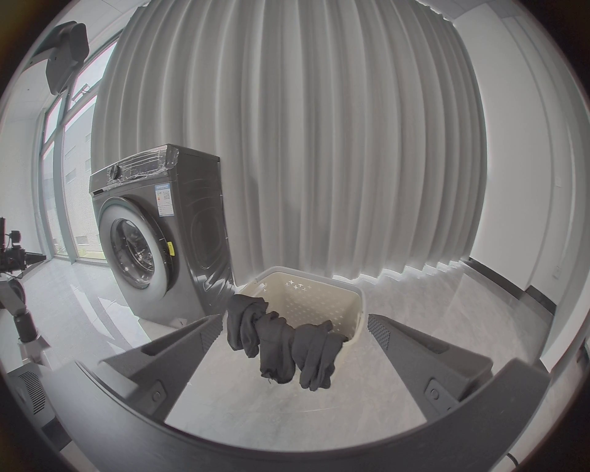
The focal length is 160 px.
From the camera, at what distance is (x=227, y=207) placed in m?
0.850

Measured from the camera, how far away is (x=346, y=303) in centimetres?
54.3

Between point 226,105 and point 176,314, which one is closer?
point 176,314

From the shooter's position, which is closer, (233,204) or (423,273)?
(233,204)

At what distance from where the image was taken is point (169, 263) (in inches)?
19.30

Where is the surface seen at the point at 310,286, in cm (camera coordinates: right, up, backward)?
(5.9, -19.4, -60.1)

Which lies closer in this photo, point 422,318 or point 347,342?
point 347,342

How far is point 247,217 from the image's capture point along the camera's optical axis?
3.158ft

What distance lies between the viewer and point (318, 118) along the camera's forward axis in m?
0.772

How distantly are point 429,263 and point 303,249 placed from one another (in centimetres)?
112.8

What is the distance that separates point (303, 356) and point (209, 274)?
554mm

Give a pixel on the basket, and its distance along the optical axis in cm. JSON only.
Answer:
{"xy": [308, 289], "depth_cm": 61.2}

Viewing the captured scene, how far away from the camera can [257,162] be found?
30.74 inches

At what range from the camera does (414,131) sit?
786 mm

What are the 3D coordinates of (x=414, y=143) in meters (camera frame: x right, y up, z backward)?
(0.788, 0.618, -0.814)

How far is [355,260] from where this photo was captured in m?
1.044

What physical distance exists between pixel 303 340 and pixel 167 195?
58.5cm

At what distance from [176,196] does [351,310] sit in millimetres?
722
